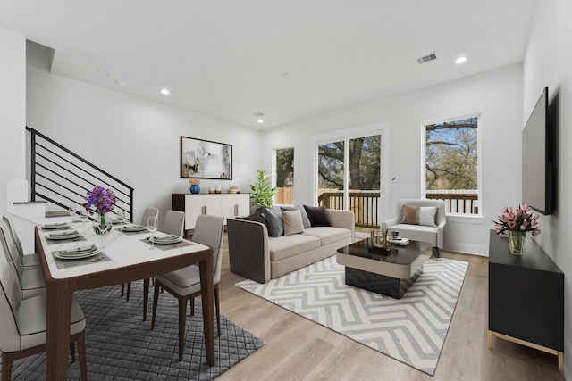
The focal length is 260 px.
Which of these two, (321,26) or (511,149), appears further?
(511,149)

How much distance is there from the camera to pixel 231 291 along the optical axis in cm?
268

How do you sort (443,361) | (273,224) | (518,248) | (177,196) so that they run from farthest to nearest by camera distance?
(177,196) → (273,224) → (518,248) → (443,361)

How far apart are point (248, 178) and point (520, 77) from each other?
18.7 feet

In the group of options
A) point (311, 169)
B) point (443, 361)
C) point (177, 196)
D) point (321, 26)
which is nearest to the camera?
point (443, 361)

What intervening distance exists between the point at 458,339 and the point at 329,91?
4071 millimetres

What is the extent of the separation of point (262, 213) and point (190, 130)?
3431 mm

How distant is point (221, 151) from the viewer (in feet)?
21.1

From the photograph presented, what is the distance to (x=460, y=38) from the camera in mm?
3053

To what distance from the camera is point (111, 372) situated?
1.49 metres

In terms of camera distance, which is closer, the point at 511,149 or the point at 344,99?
the point at 511,149

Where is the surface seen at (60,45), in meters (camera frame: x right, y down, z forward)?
(-2.80, -1.81, 3.20)

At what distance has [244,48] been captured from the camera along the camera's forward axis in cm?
326

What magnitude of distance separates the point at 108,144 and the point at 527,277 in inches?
228

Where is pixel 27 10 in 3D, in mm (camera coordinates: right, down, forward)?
(-2568, -1792, 2561)

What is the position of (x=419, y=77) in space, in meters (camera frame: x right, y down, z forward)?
(2.11, -1.79, 4.08)

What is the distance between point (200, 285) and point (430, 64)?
161 inches

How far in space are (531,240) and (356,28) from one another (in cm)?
282

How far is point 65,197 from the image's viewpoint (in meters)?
4.17

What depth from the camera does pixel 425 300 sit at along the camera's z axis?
2.45m

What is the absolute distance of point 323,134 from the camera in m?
6.05

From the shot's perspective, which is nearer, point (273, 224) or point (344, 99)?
point (273, 224)

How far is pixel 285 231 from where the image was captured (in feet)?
11.8
